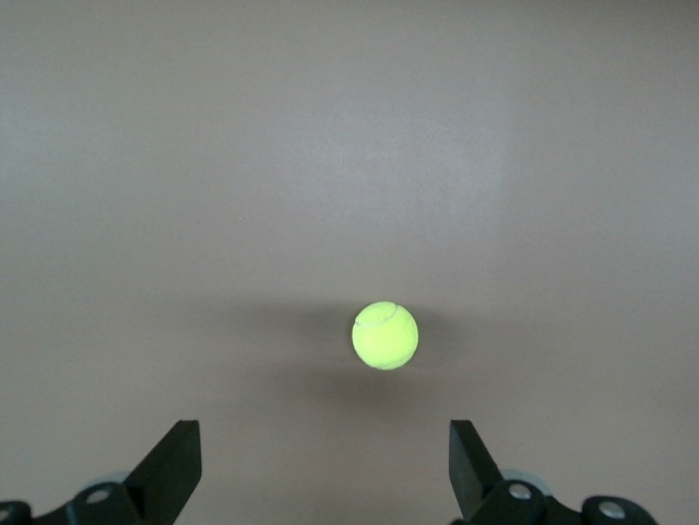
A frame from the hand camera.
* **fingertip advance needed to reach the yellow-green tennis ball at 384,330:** 23.8cm
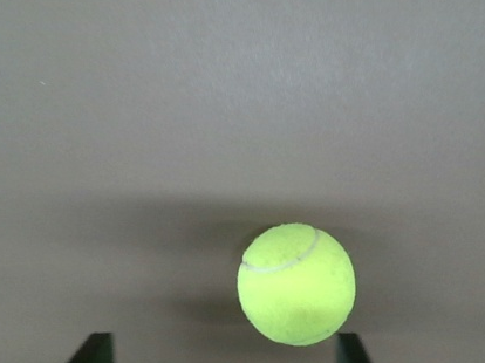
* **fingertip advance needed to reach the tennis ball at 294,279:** 5.8cm
